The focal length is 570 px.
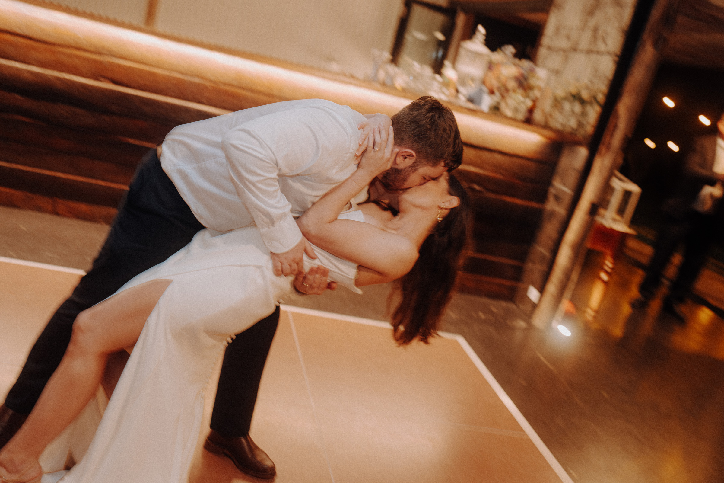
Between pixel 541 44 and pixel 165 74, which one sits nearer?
pixel 165 74

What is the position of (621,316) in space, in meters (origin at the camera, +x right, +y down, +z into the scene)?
(2.12, 0.61, 4.64)

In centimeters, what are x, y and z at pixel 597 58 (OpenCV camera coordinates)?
(159, -124, 383)

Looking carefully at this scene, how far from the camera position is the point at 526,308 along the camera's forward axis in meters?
4.25

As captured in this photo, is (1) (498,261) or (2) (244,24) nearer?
(1) (498,261)

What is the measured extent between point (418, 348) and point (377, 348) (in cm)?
27

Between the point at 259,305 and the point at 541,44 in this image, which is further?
the point at 541,44

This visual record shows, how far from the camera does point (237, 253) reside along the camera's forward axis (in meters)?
1.54

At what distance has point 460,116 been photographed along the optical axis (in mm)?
3883

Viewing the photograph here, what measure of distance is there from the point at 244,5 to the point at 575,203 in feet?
12.0

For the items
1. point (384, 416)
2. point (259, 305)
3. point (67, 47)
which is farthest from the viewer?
point (67, 47)

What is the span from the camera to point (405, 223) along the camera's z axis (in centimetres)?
181

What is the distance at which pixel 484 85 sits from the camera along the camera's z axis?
4082 millimetres

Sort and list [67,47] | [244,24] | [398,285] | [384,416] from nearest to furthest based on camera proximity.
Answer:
1. [398,285]
2. [384,416]
3. [67,47]
4. [244,24]

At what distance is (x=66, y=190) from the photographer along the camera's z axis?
3.66 m

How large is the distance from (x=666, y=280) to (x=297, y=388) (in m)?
5.36

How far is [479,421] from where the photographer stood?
261 centimetres

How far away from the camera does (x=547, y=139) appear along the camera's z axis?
404 centimetres

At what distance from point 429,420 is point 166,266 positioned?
4.78 feet

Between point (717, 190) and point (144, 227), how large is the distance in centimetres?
457

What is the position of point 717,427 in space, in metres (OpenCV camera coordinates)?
(2.06, 1.07, 3.29)

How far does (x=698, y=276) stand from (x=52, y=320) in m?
5.42

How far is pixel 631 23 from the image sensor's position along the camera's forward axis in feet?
12.0
